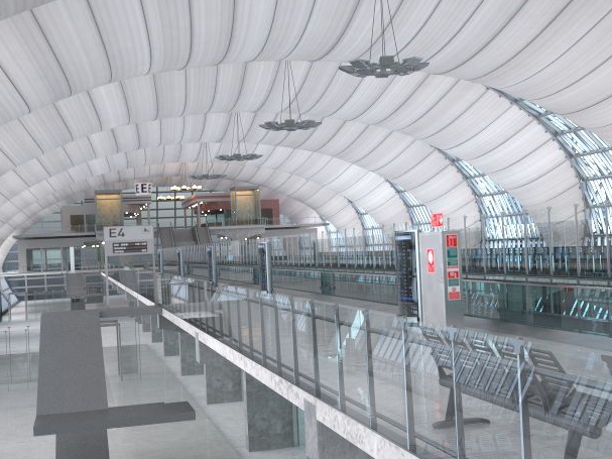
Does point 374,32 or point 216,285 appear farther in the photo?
point 374,32

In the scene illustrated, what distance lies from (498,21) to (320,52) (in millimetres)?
9522

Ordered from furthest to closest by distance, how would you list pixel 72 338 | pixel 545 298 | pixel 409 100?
1. pixel 409 100
2. pixel 72 338
3. pixel 545 298

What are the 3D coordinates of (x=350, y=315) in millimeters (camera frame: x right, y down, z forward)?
(421, 810, 8435)

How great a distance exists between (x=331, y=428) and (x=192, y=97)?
53809 mm

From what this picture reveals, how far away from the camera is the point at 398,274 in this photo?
17057 millimetres

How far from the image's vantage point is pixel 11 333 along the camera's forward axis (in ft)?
153

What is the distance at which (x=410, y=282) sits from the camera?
16.6 meters

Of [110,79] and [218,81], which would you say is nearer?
[110,79]

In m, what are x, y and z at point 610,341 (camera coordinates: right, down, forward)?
(4.24, 1.56, 12.25)

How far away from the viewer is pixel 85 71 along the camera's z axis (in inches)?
1679

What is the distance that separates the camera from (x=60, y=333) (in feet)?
85.2

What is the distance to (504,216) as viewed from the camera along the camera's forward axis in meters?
18.7

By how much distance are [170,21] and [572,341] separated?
31649 mm

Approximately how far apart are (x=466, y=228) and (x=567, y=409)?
16155mm

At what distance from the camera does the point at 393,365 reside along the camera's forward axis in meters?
7.31

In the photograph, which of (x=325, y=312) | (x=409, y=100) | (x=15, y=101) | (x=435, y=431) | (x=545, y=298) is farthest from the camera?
(x=409, y=100)

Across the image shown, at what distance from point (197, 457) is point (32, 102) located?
21.8 metres

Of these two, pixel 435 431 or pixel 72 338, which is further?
pixel 72 338

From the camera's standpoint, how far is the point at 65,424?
20435mm

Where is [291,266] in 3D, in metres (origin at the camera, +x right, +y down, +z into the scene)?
(-0.56, 1.53, 36.62)

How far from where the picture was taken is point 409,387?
22.8ft

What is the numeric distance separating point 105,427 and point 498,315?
9810mm
